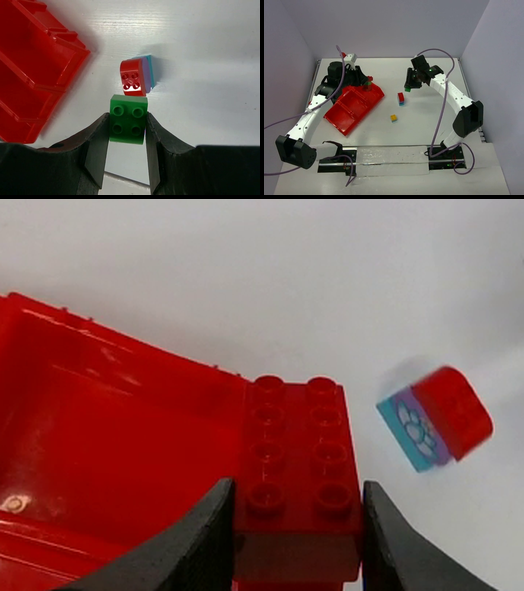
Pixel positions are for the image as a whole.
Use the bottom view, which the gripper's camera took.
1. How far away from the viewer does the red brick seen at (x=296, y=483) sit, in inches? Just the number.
5.4
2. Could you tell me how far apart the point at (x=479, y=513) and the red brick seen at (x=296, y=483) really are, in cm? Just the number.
36.0
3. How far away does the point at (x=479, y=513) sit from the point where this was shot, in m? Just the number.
0.447
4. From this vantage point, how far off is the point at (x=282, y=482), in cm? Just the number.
13.8
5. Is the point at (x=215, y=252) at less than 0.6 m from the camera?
yes
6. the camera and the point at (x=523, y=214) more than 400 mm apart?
yes
